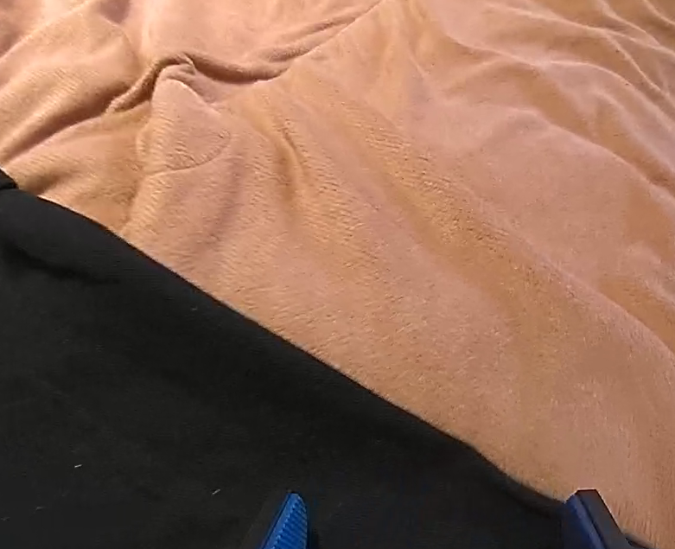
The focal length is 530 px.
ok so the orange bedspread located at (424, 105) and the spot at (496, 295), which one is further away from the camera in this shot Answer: The orange bedspread located at (424, 105).
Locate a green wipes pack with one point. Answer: Can't see any green wipes pack.
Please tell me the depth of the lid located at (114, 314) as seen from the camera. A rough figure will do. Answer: Not found.
